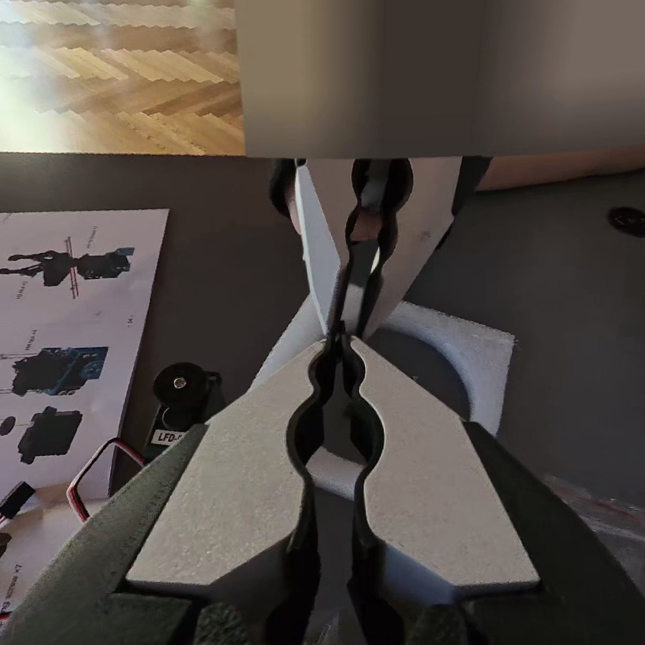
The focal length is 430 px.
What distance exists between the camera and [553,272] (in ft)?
0.94

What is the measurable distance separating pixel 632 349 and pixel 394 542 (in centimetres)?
24.9

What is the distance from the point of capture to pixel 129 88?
285.8cm

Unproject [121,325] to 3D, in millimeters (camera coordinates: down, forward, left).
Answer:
(5, 257, 115)

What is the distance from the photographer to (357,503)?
0.238 ft

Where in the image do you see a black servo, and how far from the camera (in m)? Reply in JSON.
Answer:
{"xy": [175, 401], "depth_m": 0.170}

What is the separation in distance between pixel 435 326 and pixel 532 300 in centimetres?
7.6

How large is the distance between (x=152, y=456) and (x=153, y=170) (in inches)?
10.40

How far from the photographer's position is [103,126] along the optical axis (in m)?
2.56

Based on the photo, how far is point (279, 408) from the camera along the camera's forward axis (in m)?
0.10

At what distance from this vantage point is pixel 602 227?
318 mm

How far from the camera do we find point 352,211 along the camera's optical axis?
0.556 feet

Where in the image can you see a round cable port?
[631,220]

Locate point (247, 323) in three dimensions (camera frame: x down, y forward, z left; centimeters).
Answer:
(0.3, 25.9, 4.3)

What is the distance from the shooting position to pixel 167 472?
8.2 cm
